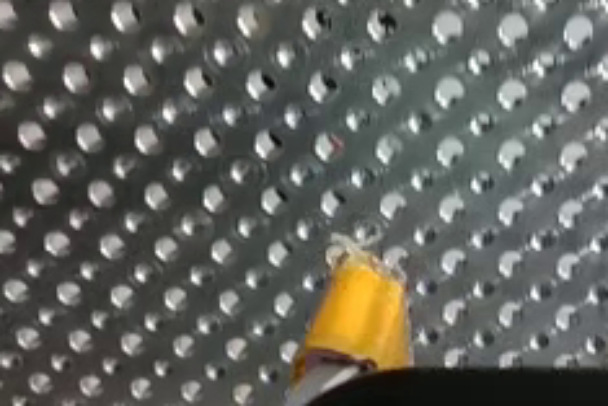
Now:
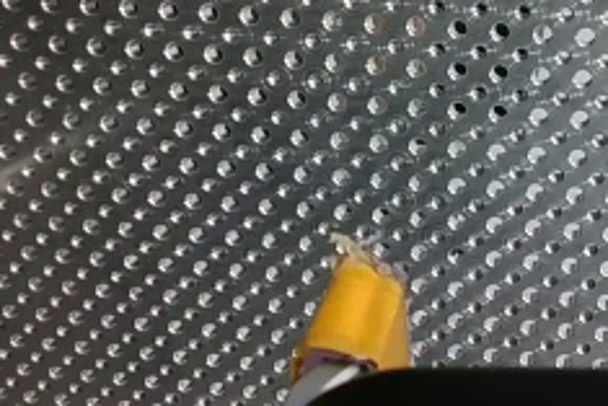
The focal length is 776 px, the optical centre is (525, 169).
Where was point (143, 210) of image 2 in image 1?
out of view
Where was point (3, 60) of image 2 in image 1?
out of view
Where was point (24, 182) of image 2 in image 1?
out of view
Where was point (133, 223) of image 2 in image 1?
out of view
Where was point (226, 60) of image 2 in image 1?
out of view
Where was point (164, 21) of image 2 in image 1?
out of view
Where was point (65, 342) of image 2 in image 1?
out of view
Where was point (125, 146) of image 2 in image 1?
out of view
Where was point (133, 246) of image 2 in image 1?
out of view
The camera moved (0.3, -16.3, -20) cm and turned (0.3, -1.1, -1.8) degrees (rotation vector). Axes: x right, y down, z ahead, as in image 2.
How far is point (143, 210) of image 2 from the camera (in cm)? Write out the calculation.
Same point in image 1: out of view, so can't triangulate
Estimated depth ≈ 40.4 cm
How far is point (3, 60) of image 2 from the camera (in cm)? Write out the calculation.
Same point in image 1: out of view, so can't triangulate
Estimated depth ≈ 38.4 cm
